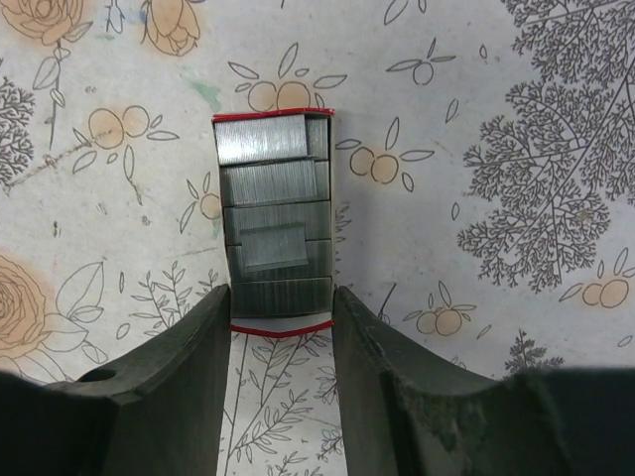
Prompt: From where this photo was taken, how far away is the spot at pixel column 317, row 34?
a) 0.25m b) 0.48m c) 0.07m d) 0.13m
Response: d

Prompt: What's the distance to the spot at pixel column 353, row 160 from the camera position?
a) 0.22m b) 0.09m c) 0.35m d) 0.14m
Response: d

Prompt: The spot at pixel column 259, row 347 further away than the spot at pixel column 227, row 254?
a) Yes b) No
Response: a

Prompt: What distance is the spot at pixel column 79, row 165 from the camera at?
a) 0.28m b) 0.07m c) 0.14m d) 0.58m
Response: c

